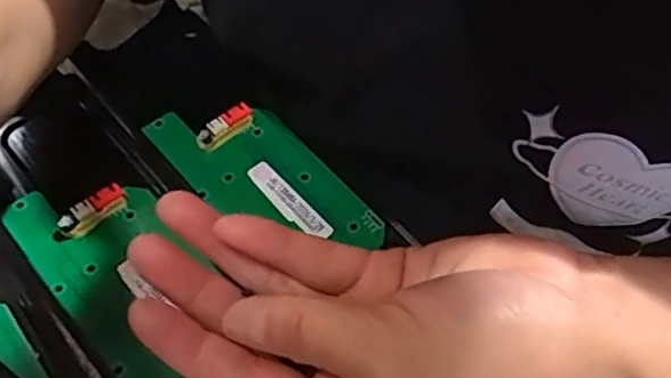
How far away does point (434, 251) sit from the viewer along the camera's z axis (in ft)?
0.690

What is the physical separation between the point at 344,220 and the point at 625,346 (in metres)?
0.142

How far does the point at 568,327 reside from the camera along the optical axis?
0.167 m

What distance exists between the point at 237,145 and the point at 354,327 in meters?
0.153

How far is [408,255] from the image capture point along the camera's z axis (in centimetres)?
21.4

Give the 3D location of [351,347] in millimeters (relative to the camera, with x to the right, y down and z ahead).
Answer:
(4, 43, 172)

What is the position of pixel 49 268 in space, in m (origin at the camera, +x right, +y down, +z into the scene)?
(-0.115, 0.033, 0.272)

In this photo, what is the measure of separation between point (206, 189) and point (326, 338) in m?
0.135

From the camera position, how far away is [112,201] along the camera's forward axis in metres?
0.288

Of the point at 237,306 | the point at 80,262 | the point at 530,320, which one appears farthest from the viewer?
the point at 80,262

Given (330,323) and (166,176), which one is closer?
(330,323)

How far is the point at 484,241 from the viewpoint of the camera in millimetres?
204

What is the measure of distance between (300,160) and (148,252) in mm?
114

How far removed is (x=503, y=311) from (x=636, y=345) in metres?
0.039

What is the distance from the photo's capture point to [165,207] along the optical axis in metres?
0.198

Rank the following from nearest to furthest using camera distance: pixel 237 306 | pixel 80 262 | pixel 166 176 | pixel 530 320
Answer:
pixel 530 320 < pixel 237 306 < pixel 80 262 < pixel 166 176

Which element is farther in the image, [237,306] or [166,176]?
[166,176]

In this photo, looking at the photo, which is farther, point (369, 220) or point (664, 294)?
point (369, 220)

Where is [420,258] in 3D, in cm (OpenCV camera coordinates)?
(2.8, 2.3, 21.1)

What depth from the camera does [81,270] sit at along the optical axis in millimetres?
273

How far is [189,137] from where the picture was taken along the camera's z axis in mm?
311

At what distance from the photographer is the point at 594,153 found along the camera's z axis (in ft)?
0.601

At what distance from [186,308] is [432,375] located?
0.269ft
